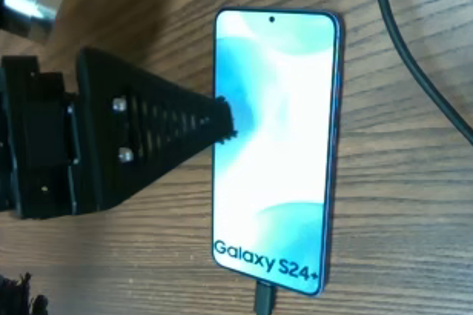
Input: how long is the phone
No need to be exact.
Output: I'd put the phone at 16 cm.
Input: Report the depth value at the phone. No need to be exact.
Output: Its depth is about 27 cm.
